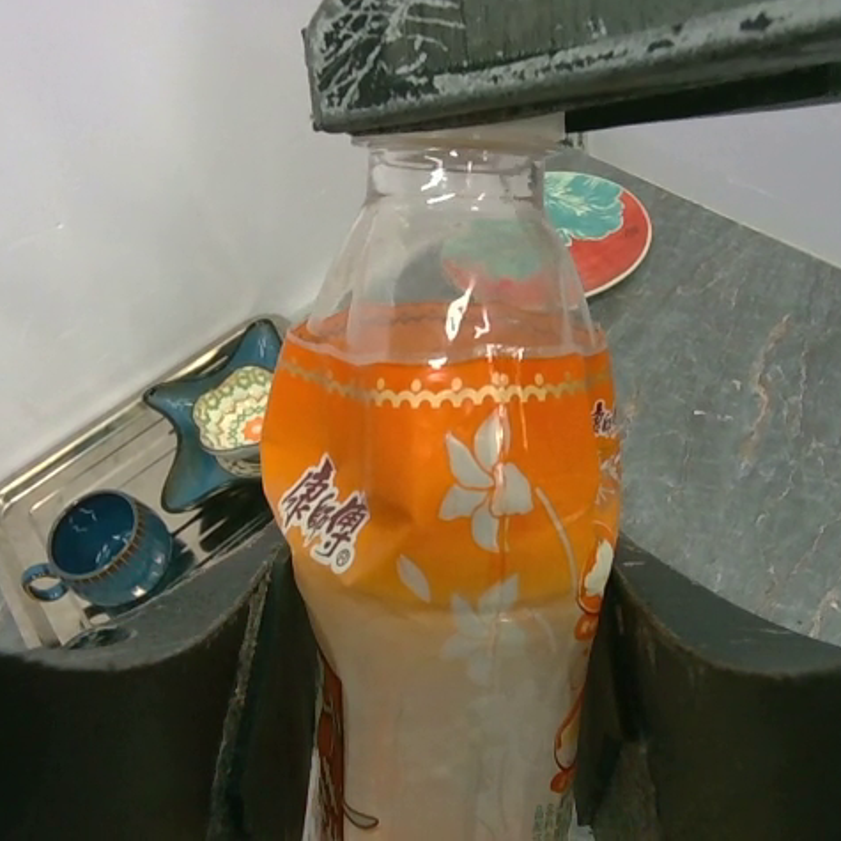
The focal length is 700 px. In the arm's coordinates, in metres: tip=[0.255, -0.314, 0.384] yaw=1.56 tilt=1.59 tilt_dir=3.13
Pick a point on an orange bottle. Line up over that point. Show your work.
Orange bottle: pixel (439, 447)
Going straight down, the gripper lands at: (445, 505)
Gap right in the picture ≈ 0.008 m
Gap up in the picture ≈ -0.029 m (measured parallel to the ground, though from here the point appears above the landing spot)
Picture right, in the arm's axes = (cos(yaw), sin(yaw)) = (cos(1.56), sin(1.56)) = (0.011, 1.000)
Picture up, in the arm's axes = (-sin(yaw), cos(yaw)) = (-1.000, 0.011)
Move = gap right × picture right + gap up × picture up = 0.008 × (0.011, 1.000) + (-0.029) × (-1.000, 0.011) = (0.029, 0.008) m
Goal = tip + move = (0.255, -0.314) + (0.029, 0.008) = (0.284, -0.306) m
Length of the move = √(0.029² + 0.008²) = 0.030 m
Lined up before moving (within 0.02 m)? 0.030 ≥ 0.02, so no
